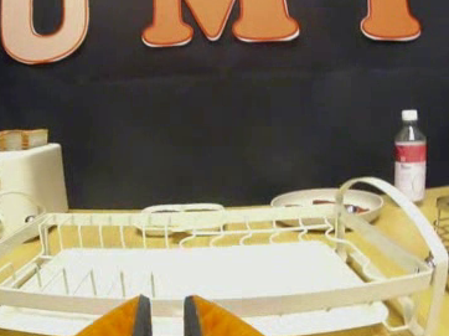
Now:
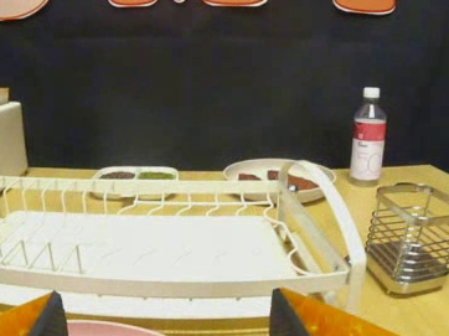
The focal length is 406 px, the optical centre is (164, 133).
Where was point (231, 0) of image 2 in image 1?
[264, 35]
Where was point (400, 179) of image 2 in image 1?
[447, 194]
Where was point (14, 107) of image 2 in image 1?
[54, 148]
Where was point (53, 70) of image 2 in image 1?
[90, 112]
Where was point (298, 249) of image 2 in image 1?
[363, 267]
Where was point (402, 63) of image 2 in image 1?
[433, 86]
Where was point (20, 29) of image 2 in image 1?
[54, 72]
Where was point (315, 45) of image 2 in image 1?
[348, 75]
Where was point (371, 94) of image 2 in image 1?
[409, 117]
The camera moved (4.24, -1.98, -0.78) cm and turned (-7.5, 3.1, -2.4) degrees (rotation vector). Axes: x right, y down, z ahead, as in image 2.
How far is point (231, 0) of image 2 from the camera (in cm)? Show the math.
In image 1: (264, 35)
Lens distortion: too large to triangulate
Depth by eye ≈ 82.3 cm
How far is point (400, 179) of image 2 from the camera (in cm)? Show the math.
In image 1: (447, 194)
Lens distortion: too large to triangulate
Depth by eye ≈ 71.8 cm
